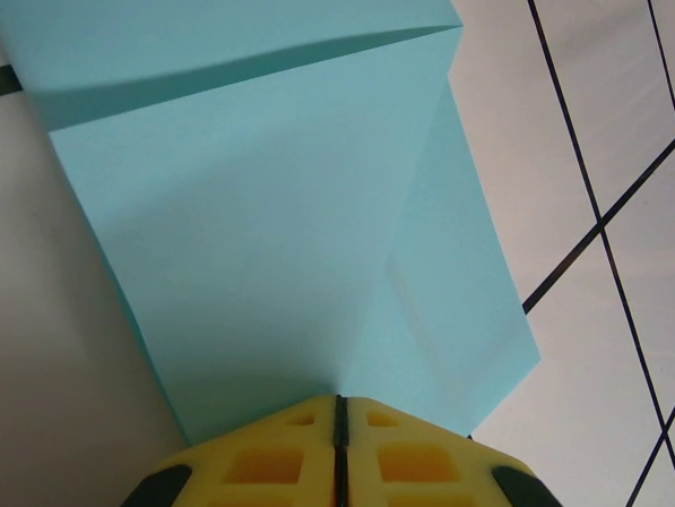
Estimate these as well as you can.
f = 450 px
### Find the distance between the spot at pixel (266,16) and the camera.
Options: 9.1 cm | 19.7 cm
9.1 cm

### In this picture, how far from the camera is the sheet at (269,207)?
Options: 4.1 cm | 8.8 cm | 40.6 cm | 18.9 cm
8.8 cm

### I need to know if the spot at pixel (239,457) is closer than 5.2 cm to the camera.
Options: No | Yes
No

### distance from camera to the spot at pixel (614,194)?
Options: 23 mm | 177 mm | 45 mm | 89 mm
177 mm

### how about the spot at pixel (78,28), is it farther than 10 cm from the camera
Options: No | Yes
No

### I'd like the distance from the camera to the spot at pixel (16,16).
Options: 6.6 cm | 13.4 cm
6.6 cm

